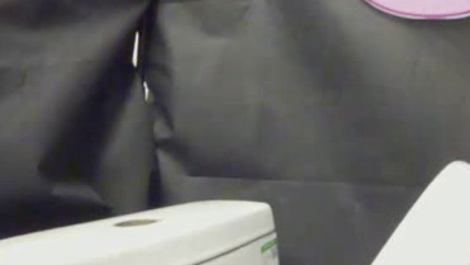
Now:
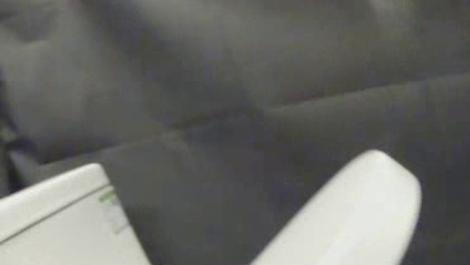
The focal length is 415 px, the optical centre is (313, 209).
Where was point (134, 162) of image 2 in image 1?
[295, 204]
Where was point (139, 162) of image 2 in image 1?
[300, 206]
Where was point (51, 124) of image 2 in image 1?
[213, 135]
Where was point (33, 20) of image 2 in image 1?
[221, 14]
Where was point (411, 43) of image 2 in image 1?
out of view
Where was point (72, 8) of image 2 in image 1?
[271, 13]
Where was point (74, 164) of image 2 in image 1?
[229, 188]
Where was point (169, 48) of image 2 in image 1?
[372, 90]
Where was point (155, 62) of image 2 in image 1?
[352, 101]
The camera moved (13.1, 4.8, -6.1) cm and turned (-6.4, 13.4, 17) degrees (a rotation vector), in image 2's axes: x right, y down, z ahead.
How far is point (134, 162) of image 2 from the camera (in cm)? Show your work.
Match in image 1: (295, 204)
Lens distortion: too large to triangulate
Depth by eye ≈ 70.3 cm
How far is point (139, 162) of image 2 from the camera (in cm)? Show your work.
Match in image 1: (300, 206)
Lens distortion: too large to triangulate
Depth by eye ≈ 70.4 cm
